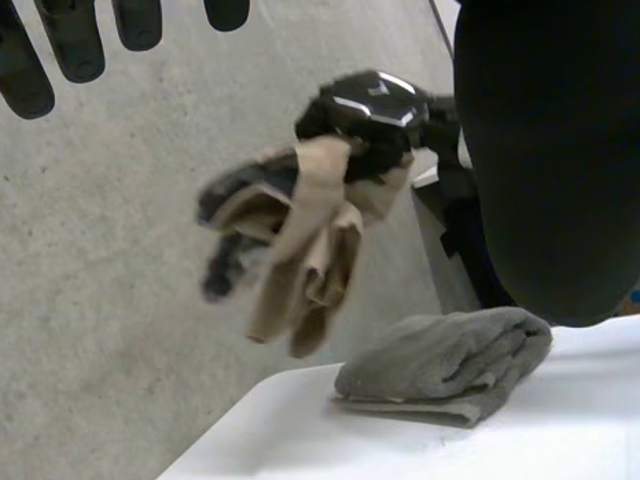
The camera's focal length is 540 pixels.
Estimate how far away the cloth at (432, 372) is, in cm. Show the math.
Real size ≈ 23.1 cm
Opposite edges: (335, 383), (541, 361)
Size in pixels = √((541 − 335)² + (383 − 361)²) = 207 px
Distance = focal length × real size / size in pixels = 540 × 23.1 / 207 = 60.3 cm
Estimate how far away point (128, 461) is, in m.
0.706
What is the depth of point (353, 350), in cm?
119.8
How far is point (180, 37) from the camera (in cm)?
103.1
